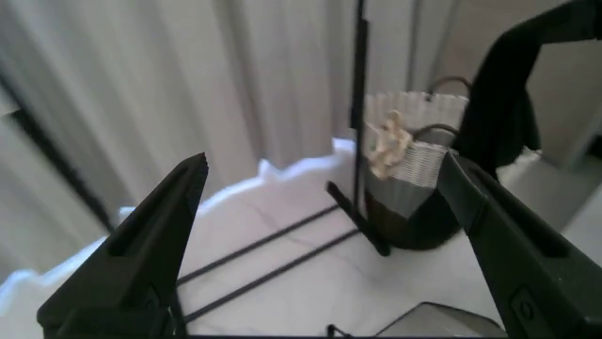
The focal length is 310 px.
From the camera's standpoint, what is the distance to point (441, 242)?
1063 mm

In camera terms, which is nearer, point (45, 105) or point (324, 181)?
point (45, 105)

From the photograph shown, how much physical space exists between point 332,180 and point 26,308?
1208 mm

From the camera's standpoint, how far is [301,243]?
3.803 ft

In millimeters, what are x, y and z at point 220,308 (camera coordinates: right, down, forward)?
(-253, 443, 989)

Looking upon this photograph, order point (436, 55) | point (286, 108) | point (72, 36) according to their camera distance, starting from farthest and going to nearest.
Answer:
point (436, 55) → point (286, 108) → point (72, 36)

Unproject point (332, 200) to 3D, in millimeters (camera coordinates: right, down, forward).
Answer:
(146, 119, 1305)

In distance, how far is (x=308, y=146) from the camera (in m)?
1.439

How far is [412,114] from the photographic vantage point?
1084mm

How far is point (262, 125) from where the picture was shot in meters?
1.284

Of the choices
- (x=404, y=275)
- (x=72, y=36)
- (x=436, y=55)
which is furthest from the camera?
(x=436, y=55)

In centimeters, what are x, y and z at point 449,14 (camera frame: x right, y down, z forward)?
(77.5, -81.2, 154.4)

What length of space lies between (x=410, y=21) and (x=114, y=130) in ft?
4.274

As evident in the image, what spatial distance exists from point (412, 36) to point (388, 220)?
3.087 feet

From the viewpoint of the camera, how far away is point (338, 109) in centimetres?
143.5

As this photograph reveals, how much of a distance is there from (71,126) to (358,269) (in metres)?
1.068

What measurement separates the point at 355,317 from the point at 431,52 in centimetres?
138.6

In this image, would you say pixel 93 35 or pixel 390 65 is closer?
pixel 93 35

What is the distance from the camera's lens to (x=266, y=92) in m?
1.186

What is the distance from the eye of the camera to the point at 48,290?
106.2cm

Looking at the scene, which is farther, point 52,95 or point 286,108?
point 286,108

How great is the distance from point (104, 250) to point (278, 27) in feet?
3.571

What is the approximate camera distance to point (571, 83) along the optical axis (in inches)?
48.02
